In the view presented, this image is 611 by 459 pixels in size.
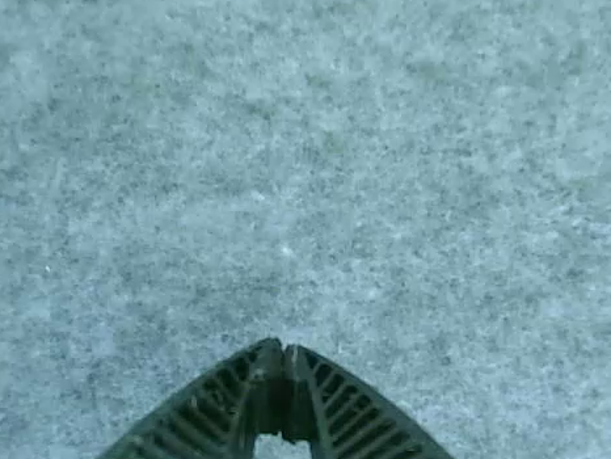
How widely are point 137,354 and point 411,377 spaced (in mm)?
67

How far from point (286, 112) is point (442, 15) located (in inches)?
1.92

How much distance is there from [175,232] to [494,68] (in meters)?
0.093

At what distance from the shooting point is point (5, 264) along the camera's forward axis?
15.2 cm

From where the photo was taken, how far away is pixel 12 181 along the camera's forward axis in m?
0.156

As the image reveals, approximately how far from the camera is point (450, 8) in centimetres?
15.8

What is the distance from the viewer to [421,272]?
0.145 metres

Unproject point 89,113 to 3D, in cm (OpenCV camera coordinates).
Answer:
(-5.6, -3.0, 15.8)

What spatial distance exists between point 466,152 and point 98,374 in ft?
0.349

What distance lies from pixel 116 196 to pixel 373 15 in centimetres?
8.2

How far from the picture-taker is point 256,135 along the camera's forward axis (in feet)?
0.506

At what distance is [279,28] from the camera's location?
160 millimetres

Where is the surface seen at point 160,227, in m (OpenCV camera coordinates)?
(-0.037, 0.000, 0.151)

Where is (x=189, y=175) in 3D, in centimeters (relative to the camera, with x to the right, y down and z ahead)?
(-3.0, -1.4, 15.3)

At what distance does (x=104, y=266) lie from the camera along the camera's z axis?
150mm

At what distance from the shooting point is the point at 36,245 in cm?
15.2

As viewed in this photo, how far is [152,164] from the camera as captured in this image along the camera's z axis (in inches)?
6.08

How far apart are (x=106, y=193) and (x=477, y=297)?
3.82 inches
